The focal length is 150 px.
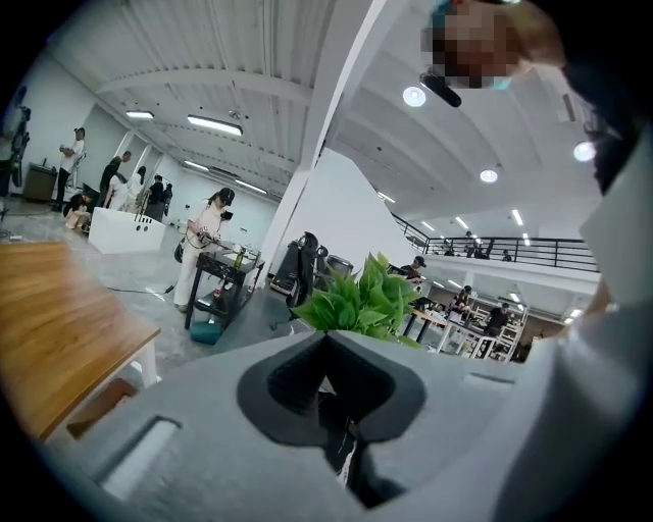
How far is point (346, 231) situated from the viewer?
3.744 metres

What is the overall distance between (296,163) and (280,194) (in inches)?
76.90

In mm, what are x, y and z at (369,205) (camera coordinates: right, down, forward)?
(1159, -1447, 3943)

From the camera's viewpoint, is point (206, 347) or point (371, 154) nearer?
point (206, 347)

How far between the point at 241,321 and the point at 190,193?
5.190m

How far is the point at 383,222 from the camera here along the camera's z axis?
160.71 inches

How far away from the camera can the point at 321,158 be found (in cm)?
351.8

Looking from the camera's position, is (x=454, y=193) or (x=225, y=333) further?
(x=454, y=193)

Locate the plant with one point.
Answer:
[357,301]

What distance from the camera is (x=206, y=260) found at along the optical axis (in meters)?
1.238

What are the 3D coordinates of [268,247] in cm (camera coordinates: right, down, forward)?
(-99.9, -20.3, 255.7)

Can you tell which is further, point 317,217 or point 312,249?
point 317,217

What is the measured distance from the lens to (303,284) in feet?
4.992

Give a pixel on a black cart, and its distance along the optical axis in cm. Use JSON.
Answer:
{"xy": [219, 286], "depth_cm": 155.7}

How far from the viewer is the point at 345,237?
3738 millimetres

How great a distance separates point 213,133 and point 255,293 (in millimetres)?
3625

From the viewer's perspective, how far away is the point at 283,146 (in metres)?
2.506

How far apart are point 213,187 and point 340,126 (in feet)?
16.352

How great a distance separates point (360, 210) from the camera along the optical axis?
12.638 feet
